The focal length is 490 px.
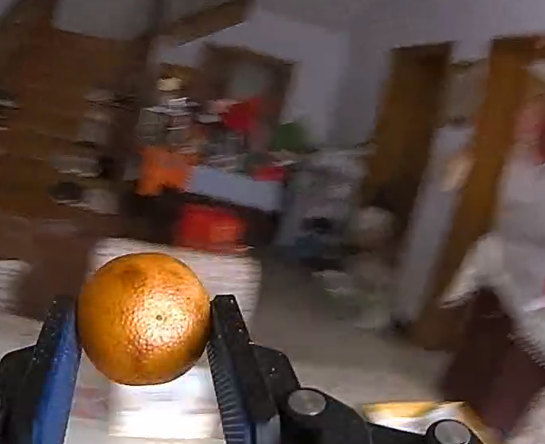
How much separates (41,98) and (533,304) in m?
3.740

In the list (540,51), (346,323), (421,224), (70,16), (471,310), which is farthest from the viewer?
(70,16)

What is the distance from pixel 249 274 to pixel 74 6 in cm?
432.4

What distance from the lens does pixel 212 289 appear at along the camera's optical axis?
1222 millimetres

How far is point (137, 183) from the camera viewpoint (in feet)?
9.406

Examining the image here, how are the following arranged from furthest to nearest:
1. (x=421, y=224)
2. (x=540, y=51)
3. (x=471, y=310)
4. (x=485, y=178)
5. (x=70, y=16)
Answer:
1. (x=70, y=16)
2. (x=421, y=224)
3. (x=485, y=178)
4. (x=540, y=51)
5. (x=471, y=310)

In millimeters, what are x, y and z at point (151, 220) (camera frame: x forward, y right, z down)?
(2923, -735, -7)

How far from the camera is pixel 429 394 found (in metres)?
1.056

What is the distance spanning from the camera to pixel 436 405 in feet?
2.975

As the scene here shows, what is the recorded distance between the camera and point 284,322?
116.80 inches

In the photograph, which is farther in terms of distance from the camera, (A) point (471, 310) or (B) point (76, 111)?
(B) point (76, 111)

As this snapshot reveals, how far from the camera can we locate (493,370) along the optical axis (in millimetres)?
1824

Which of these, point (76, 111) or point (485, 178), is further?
point (76, 111)

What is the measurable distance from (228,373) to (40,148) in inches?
151.64

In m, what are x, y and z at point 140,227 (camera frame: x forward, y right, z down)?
(2.913, -0.803, 0.037)

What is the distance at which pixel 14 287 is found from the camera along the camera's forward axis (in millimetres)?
1003

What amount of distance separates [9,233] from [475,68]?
3143mm

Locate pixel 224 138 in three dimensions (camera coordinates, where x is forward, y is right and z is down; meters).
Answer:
(3.458, -0.341, -0.595)

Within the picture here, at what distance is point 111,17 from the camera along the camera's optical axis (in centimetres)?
449.3

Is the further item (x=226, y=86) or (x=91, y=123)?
(x=226, y=86)

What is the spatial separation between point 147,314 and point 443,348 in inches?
125.90

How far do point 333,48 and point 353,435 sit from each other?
17.717 ft

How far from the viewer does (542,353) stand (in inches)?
62.74
